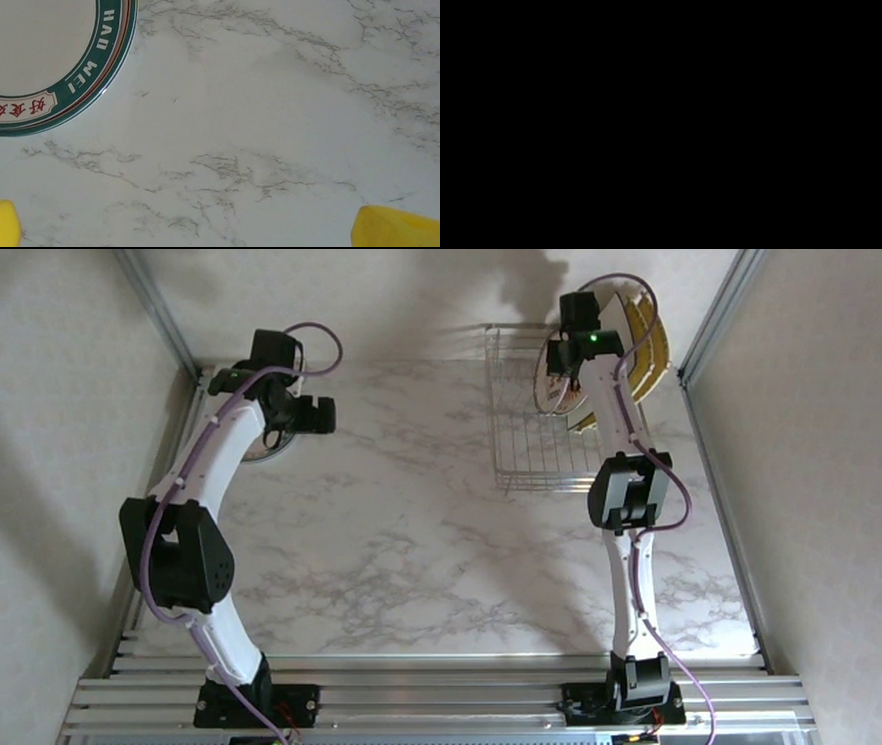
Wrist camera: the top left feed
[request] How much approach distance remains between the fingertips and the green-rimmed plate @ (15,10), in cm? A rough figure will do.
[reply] 19 cm
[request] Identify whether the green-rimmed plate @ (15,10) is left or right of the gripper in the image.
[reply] Left
